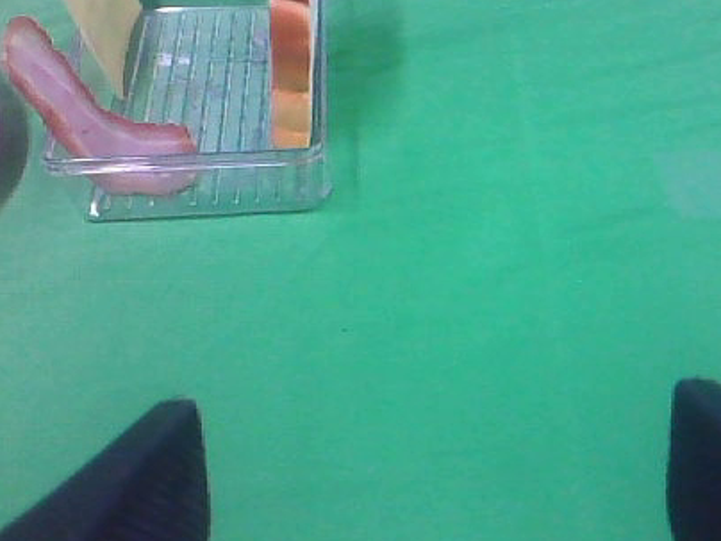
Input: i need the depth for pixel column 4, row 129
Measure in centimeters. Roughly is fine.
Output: 50
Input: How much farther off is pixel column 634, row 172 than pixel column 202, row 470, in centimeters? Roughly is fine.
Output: 34
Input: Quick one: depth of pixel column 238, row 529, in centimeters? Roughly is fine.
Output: 36
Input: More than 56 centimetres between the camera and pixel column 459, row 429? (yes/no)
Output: no
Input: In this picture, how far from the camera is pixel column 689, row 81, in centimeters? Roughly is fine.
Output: 51
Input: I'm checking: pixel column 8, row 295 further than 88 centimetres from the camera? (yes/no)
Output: no
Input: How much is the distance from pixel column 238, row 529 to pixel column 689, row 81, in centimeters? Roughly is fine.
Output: 35
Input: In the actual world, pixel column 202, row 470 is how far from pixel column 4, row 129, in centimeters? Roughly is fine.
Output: 43
